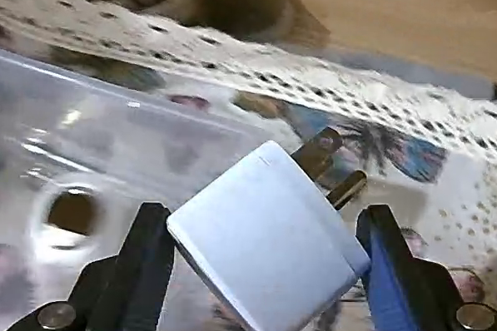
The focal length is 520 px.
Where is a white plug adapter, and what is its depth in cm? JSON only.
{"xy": [267, 250], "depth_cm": 10.5}
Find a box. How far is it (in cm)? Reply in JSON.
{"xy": [9, 125], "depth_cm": 26.2}
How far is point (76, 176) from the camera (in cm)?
25.8
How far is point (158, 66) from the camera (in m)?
0.30
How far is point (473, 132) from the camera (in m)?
0.27
